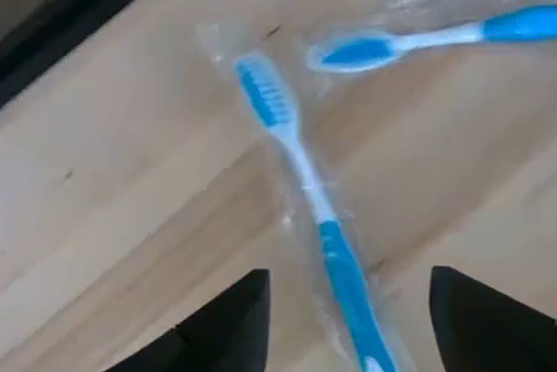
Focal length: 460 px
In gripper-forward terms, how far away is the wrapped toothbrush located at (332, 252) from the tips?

approx. 4.9 cm

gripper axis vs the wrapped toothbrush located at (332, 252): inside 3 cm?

yes

